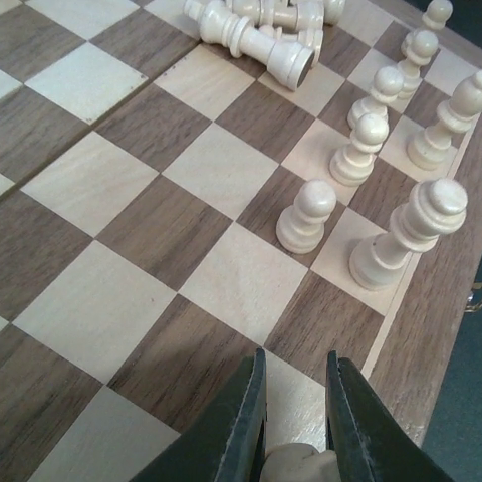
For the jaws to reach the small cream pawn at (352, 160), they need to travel 1.9 centimeters to the right, 3.7 centimeters up and 7.0 centimeters forward.
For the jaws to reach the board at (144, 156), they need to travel 5.3 centimeters to the left, 4.0 centimeters up and 6.0 centimeters forward.
